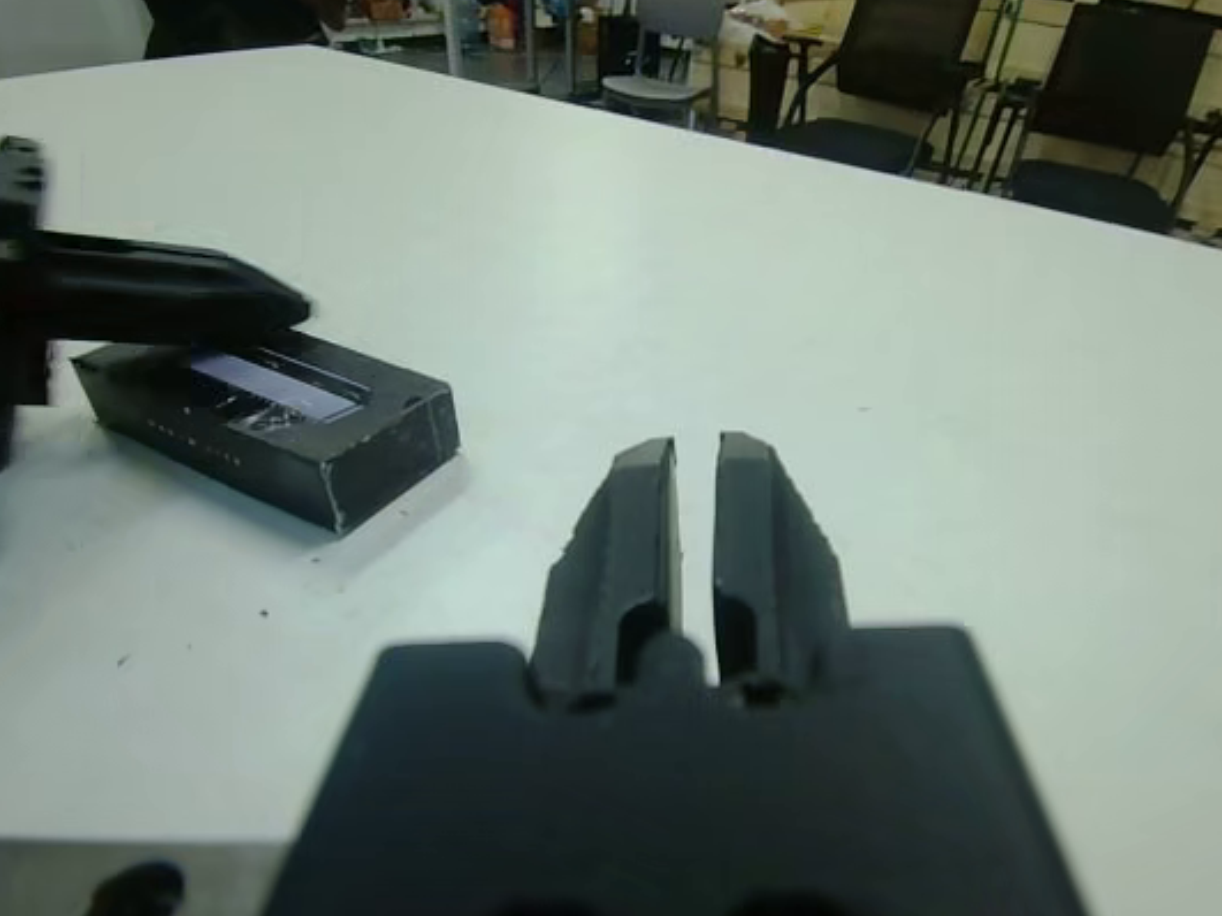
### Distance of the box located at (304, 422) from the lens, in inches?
Around 8.0 in

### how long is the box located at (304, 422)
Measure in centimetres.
Around 11.8 cm

